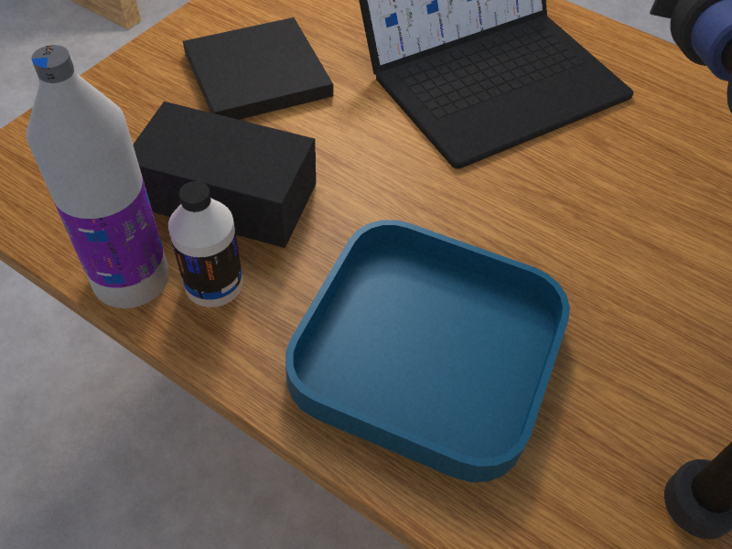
> Which of these two is further from the camera: the bottle near (205, 247), the box near (257, 69)?
(a) the bottle
(b) the box
b
> The spot at (349, 0) or the spot at (405, 367): which one is nearer the camera?
(a) the spot at (349, 0)
(b) the spot at (405, 367)
b
> Taking the spot at (224, 169) as the closer one, how much farther is the spot at (451, 23)?
(a) 86.9 inches
(b) 41.9 inches
(c) 20.2 inches
(d) 9.7 inches
d
> how far apart the laptop near (484, 72) and the spot at (405, 367)
(a) 13.5 inches
(b) 29.2 inches
(c) 42.9 inches
(d) 19.9 inches
d
> Length of the straight line joining the box near (257, 69) and the bottle near (205, 247)?
(a) 15.7 inches
(b) 8.9 inches
(c) 27.5 inches
a
> Please tell me the depth of the laptop near (484, 72) as seen from the camera.
(a) 75.5 inches
(b) 43.2 inches
b
